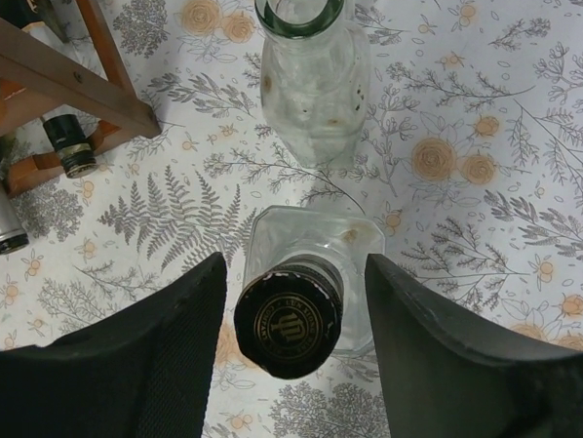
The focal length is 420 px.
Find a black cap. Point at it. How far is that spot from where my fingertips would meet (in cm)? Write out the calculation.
Where the fingertips would meet: at (297, 260), depth ≈ 14.9 cm
Black cap: at (288, 308), depth ≈ 10.9 cm
Ahead = object depth - fingertip depth = 10.9 - 14.9 = -4.0 cm
Right of the fingertips ≈ -0.2 cm
Down from the fingertips ≈ 0.8 cm
Total distance = √(ahead² + right² + down²) = √((-4.0)² + (-0.2)² + 0.8²) = 4.1 cm
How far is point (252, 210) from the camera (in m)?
0.398
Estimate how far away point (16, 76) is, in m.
0.238
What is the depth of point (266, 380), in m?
0.391
